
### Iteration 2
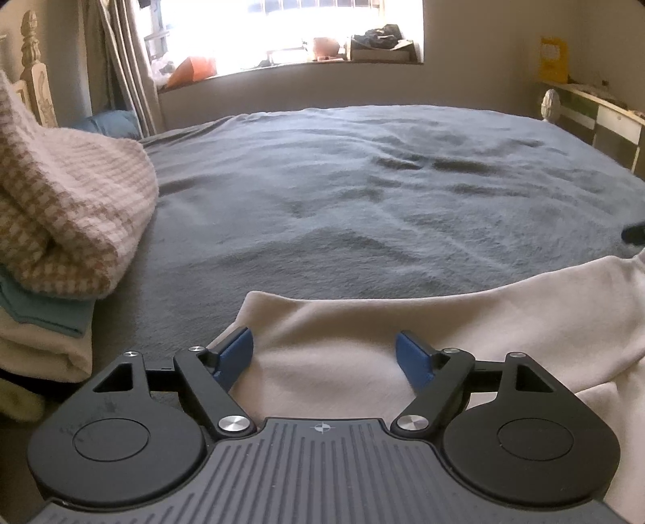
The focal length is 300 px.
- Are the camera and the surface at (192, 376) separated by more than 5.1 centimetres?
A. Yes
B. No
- A
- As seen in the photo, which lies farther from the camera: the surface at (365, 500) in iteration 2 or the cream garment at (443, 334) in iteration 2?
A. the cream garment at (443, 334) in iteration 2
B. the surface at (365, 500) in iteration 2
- A
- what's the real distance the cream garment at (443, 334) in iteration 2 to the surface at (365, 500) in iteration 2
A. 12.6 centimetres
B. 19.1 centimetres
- A

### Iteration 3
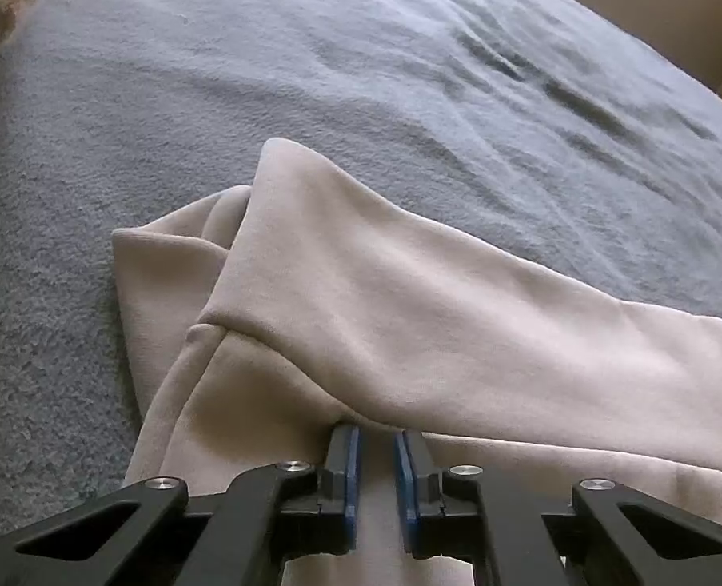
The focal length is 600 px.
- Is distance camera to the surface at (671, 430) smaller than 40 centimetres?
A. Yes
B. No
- A
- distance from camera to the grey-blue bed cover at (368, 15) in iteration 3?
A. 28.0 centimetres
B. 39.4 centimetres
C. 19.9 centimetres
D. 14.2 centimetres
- B

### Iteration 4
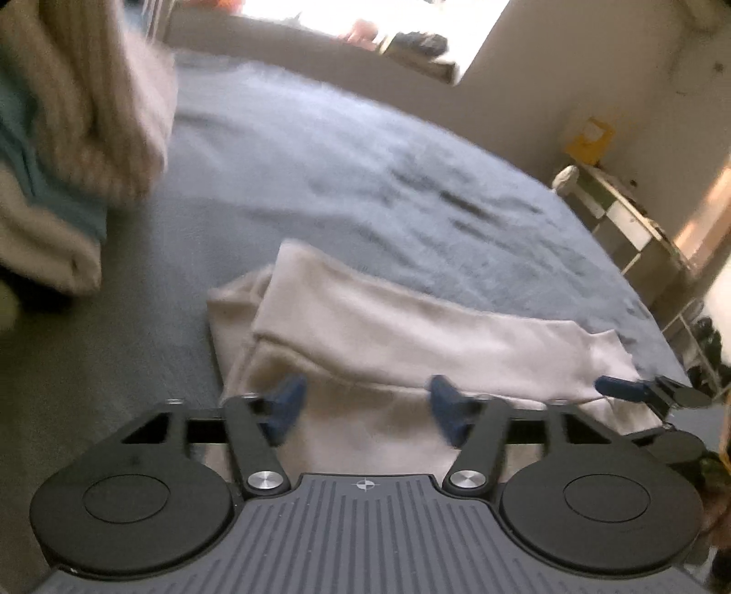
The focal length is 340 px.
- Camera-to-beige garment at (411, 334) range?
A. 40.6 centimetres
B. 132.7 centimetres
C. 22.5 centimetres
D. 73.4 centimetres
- C

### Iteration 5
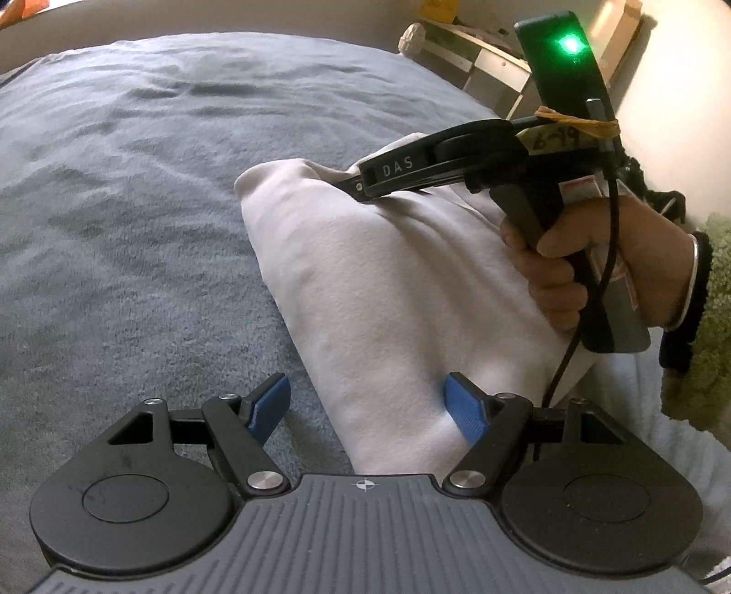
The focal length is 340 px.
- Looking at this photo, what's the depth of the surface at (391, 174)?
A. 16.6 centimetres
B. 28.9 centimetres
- A

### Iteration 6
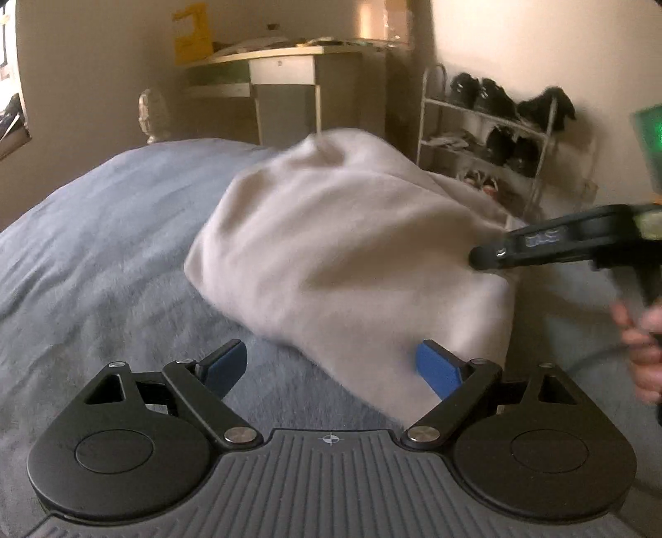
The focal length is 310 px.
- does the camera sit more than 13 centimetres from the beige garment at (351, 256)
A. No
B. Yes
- B
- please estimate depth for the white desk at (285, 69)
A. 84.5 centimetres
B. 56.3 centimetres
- A
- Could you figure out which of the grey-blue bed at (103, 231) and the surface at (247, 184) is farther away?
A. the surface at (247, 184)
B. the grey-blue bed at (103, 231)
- B
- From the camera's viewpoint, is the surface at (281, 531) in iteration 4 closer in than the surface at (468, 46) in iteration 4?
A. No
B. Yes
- B
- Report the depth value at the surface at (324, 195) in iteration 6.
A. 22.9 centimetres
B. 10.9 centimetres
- A
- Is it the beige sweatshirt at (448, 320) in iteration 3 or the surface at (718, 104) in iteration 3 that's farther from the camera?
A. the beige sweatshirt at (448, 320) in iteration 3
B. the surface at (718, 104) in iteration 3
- B
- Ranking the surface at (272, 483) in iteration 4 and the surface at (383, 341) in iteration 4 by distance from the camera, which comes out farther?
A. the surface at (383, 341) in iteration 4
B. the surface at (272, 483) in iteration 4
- A
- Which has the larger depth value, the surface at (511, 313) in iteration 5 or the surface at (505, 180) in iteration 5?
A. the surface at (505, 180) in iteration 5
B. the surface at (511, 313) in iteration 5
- B
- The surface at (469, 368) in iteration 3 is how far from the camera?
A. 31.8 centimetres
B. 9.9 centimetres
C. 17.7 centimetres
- C
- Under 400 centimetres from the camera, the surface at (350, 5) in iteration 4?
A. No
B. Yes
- B
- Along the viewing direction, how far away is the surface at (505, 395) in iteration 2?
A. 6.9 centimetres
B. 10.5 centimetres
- A
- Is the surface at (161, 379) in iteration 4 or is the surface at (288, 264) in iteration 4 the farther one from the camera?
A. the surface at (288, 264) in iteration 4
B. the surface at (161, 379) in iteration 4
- A
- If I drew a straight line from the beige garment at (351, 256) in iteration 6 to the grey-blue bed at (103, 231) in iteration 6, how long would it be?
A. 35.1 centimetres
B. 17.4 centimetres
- A
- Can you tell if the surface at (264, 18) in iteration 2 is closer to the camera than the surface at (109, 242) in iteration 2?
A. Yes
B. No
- B
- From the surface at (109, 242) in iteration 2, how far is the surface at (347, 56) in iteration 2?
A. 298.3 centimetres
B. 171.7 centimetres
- B
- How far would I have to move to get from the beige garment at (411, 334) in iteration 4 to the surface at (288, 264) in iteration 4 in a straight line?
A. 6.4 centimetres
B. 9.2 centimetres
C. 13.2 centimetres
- B
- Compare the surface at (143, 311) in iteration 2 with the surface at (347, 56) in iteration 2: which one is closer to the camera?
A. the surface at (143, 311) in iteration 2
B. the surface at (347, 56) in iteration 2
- A
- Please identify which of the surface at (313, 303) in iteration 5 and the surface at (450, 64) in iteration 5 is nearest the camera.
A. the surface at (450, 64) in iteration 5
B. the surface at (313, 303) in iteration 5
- B
